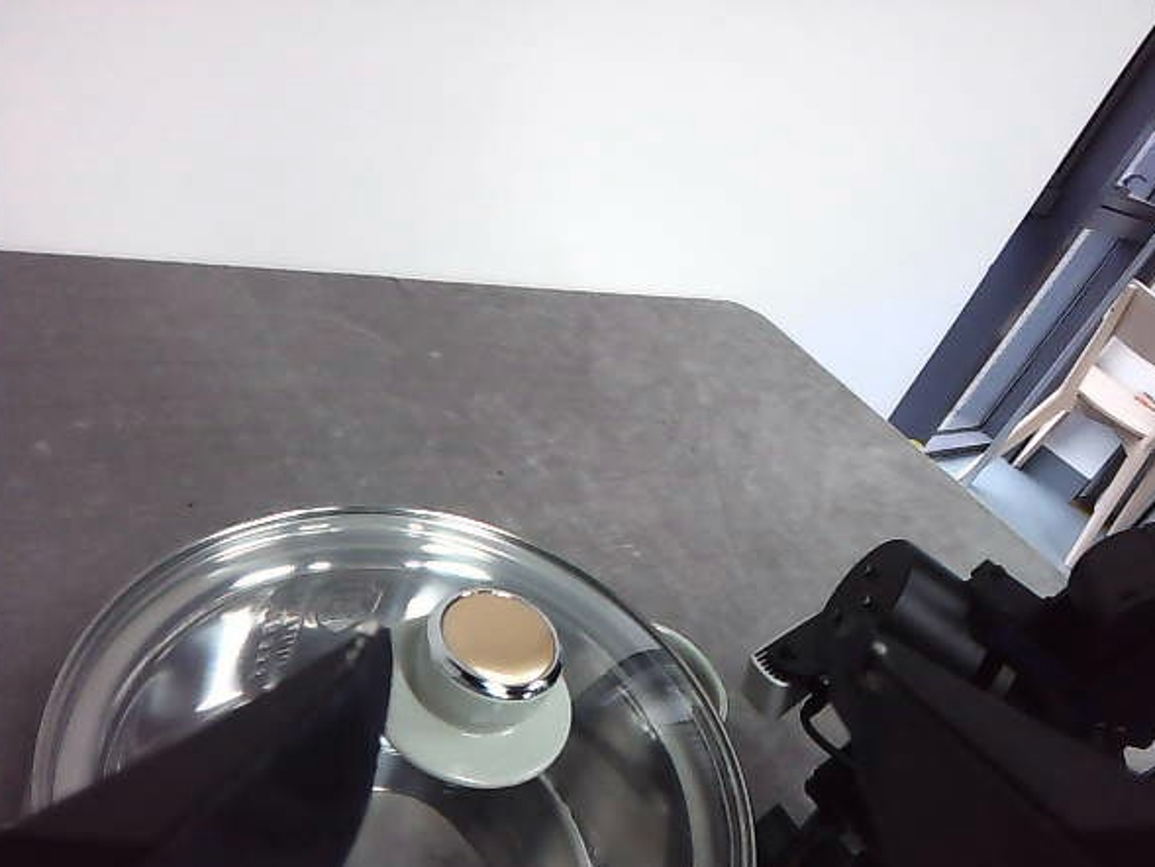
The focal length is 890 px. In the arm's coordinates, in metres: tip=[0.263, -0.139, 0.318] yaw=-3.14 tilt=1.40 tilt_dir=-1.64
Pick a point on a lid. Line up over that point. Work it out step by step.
Lid: at (206, 646)
Where the gripper would land: below the picture
Gap right in the picture ≈ -0.089 m
Gap up in the picture ≈ 0.140 m
Picture right, in the arm's axes = (cos(yaw), sin(yaw)) = (cos(-3.14), sin(-3.14)) = (-1.000, -0.002)
Picture up, in the arm's axes = (-sin(yaw), cos(yaw)) = (0.002, -1.000)
Move = gap right × picture right + gap up × picture up = -0.089 × (-1.000, -0.002) + 0.140 × (0.002, -1.000) = (0.089, -0.140) m
Target = tip + move = (0.263, -0.139) + (0.089, -0.140) = (0.352, -0.279) m
Length of the move = √(0.089² + (-0.140)²) = 0.166 m
Already lined up (within 0.02 m)? 0.166 ≥ 0.02, so no
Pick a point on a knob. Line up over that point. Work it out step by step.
Knob: at (499, 646)
Where the gripper would land: below the picture
Gap right in the picture ≈ 0.002 m
Gap up in the picture ≈ 0.112 m
Picture right, in the arm's axes = (cos(yaw), sin(yaw)) = (cos(-3.14), sin(-3.14)) = (-1.000, -0.002)
Picture up, in the arm's axes = (-sin(yaw), cos(yaw)) = (0.002, -1.000)
Move = gap right × picture right + gap up × picture up = 0.002 × (-1.000, -0.002) + 0.112 × (0.002, -1.000) = (-0.002, -0.112) m
Target = tip + move = (0.263, -0.139) + (-0.002, -0.112) = (0.261, -0.251) m
Length of the move = √((-0.002)² + (-0.112)²) = 0.112 m
Already lined up (within 0.02 m)? 0.112 ≥ 0.02, so no
